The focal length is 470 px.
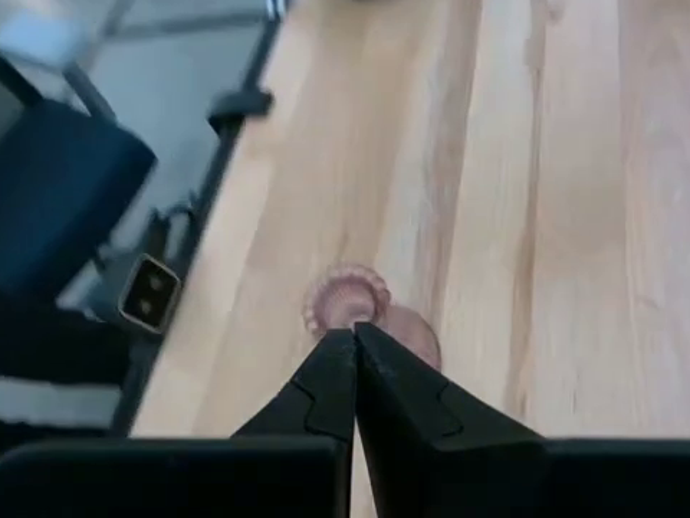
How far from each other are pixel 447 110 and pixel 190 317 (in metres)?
0.24

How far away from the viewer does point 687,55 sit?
12.70 inches

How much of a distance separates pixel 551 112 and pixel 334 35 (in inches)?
8.31

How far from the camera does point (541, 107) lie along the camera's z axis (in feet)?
1.09

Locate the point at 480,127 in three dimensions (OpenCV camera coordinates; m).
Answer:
(0.096, -0.094, 0.337)

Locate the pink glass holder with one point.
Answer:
[350, 305]

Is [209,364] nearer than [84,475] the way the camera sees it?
No

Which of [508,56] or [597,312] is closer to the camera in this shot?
[597,312]

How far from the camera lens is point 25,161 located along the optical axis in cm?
95.4

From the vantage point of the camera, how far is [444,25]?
0.40 meters

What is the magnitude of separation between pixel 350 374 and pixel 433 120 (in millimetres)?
308

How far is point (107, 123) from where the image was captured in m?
0.94

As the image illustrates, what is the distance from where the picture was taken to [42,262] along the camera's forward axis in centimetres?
81.7

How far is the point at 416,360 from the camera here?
8.3cm

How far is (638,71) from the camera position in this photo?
1.071 ft

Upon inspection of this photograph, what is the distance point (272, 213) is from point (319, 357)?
0.28m

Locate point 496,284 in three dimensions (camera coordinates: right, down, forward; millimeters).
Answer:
(90, 15, 283)

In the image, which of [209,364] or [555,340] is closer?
[555,340]
